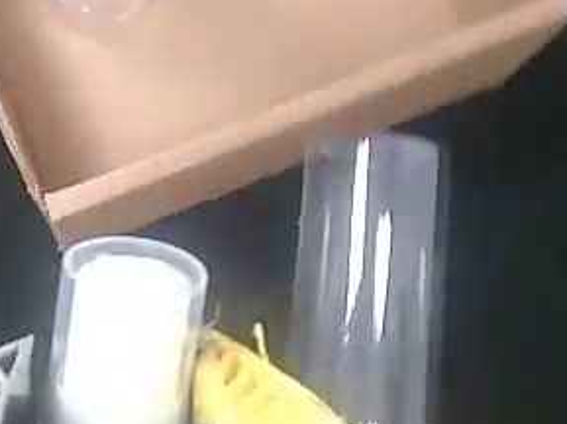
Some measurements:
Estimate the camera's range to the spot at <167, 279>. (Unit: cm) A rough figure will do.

12 centimetres

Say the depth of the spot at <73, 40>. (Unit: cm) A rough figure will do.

31 centimetres

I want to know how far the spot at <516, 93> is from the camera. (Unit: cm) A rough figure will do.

33 centimetres

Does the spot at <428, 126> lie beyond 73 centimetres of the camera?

no

